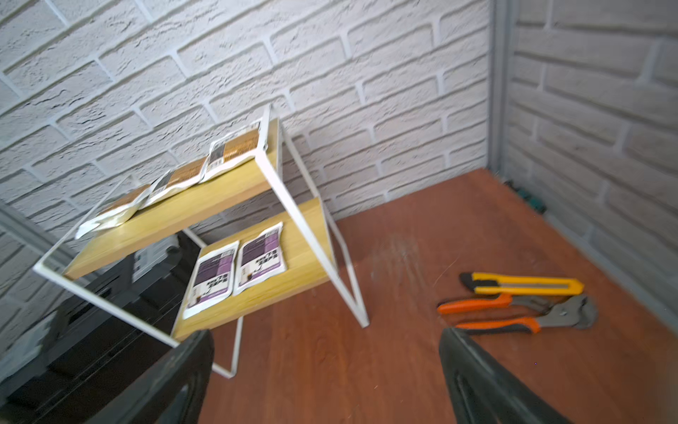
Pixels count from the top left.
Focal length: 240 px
1. Tell me the distance from the viewpoint to pixel 564,211.
[1] 28 centimetres
[2] 41 centimetres
[3] 60 centimetres
[4] 19 centimetres
2
2. distance from camera to pixel 454,324?
[1] 11 centimetres
[2] 21 centimetres
[3] 39 centimetres
3
3. How far is pixel 288,289 from me, looking through this camera?
[1] 58 centimetres
[2] 35 centimetres
2
4. In this image, which is closer: pixel 517,360 or pixel 317,383?
[1] pixel 317,383
[2] pixel 517,360
2
5. What distance is pixel 355,193 from the camera at?
[1] 66 centimetres
[2] 41 centimetres
[3] 25 centimetres
1
